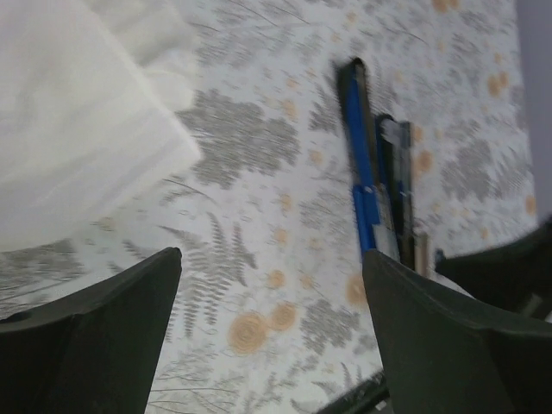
Q1. How far left/right must the TCP travel to sit in line with the white cloth at [78, 113]?
1) 4.9 in to the right
2) 4.9 in to the left
A1. 2) 4.9 in to the left

